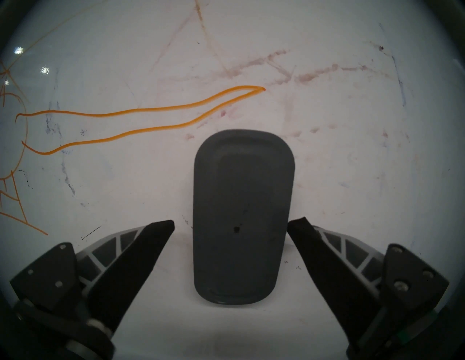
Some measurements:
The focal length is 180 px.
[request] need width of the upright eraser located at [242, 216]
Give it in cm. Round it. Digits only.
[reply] 6
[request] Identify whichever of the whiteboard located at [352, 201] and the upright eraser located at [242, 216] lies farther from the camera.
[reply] whiteboard
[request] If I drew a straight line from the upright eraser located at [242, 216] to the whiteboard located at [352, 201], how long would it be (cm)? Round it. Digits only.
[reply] 9
